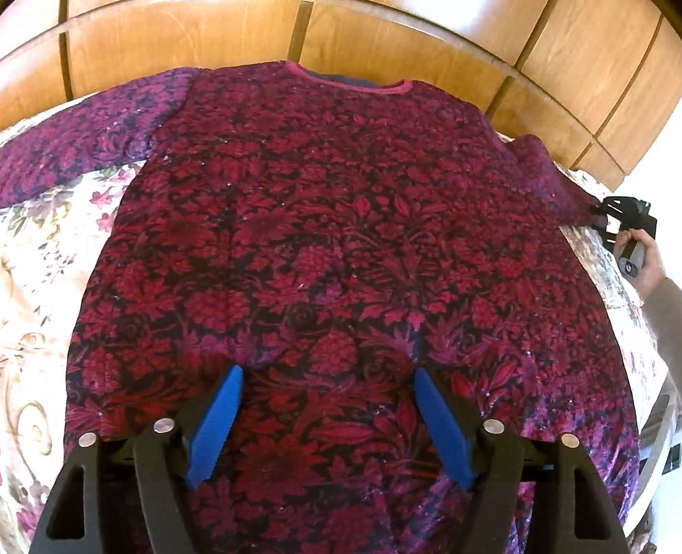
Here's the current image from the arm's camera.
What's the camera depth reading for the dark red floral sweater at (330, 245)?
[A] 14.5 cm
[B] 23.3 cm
A
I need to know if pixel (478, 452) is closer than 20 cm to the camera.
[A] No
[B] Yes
B
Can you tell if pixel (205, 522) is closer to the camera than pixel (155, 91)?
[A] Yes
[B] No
A
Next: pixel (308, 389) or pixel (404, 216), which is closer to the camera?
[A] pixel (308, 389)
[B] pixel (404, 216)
A
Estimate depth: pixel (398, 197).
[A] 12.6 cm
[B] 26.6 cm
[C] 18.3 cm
C
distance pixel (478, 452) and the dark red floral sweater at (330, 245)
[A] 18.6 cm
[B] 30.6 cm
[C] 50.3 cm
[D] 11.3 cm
D
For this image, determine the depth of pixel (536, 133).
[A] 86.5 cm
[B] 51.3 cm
B
